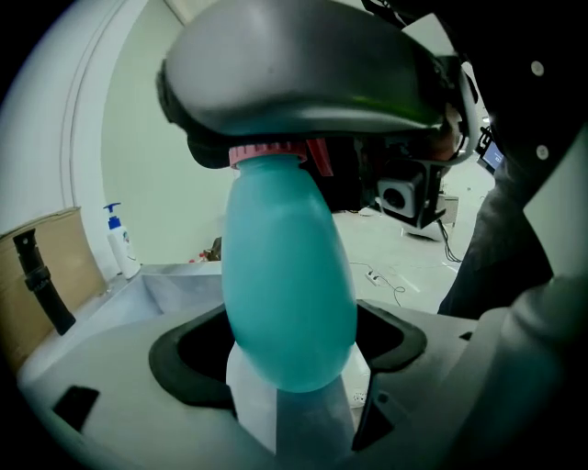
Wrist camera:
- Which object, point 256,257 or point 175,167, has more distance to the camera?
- Point 175,167.
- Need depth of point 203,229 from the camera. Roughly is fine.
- Approximately 105 cm.
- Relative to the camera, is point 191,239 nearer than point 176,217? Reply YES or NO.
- NO.
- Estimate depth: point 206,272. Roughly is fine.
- Approximately 23 cm.
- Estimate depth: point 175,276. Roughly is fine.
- Approximately 22 cm.
